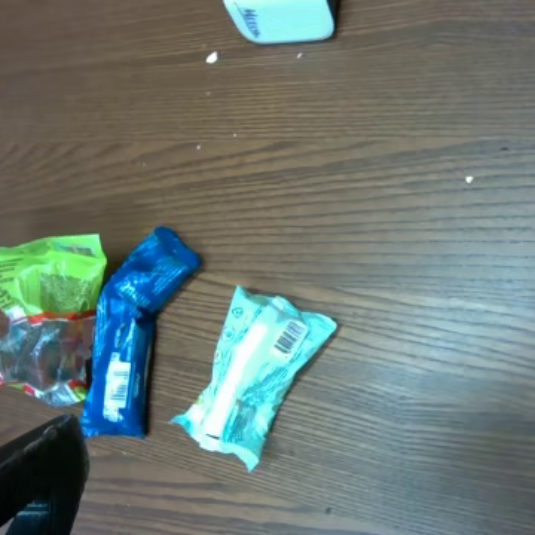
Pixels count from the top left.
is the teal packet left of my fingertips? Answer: Yes
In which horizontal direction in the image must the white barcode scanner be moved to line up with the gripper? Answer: Right
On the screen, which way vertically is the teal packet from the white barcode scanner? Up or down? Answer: Down
